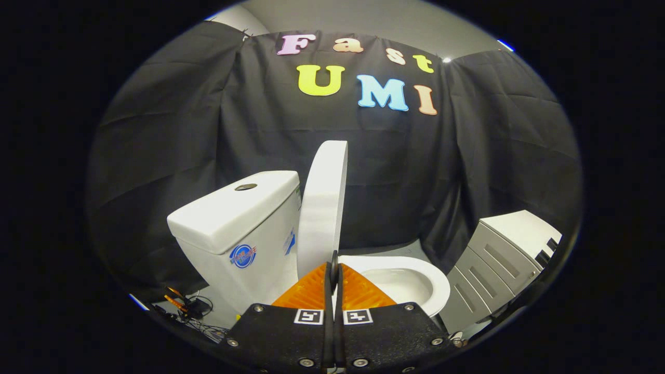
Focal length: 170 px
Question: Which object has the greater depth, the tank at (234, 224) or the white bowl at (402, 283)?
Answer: white bowl

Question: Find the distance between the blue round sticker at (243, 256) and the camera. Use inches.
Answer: 7.0

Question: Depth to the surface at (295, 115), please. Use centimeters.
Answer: 89.4

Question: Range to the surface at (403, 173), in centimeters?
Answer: 106.7

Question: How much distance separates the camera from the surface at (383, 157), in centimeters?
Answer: 101.7

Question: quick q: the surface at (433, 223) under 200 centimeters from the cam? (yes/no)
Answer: yes

